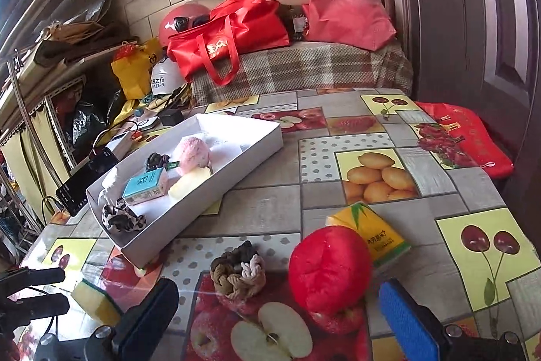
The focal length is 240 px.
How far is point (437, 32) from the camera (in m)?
0.449
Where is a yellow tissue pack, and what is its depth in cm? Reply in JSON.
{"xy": [375, 233], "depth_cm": 20.8}
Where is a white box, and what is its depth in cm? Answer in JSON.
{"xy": [239, 170], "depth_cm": 32.9}
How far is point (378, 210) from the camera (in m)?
0.263
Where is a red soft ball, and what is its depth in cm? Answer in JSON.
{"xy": [330, 270], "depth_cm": 16.1}
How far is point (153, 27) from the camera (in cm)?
79.4
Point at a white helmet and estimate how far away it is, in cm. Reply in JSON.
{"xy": [164, 76], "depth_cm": 76.8}
